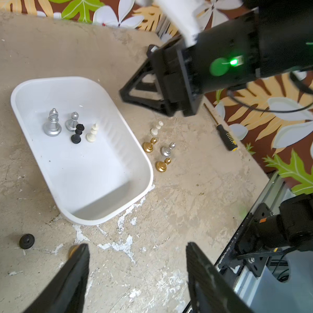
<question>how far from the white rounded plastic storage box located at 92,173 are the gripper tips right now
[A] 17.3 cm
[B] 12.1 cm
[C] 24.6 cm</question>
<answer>C</answer>
